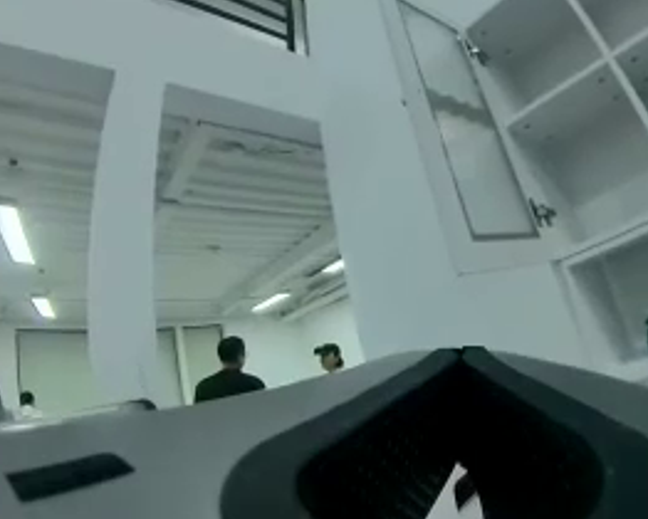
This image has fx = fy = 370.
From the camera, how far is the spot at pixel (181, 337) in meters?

About 6.54 metres

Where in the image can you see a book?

I can't find the book in this picture.

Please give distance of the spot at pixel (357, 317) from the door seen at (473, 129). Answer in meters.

About 1.10 metres

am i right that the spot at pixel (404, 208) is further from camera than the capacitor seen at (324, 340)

This photo doesn't show any capacitor.

